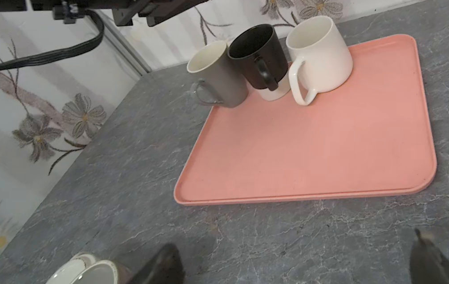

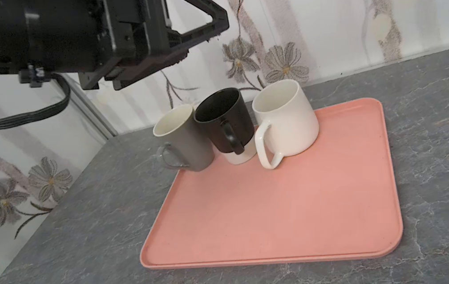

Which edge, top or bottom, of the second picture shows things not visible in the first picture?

top

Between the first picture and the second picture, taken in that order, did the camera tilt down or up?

up

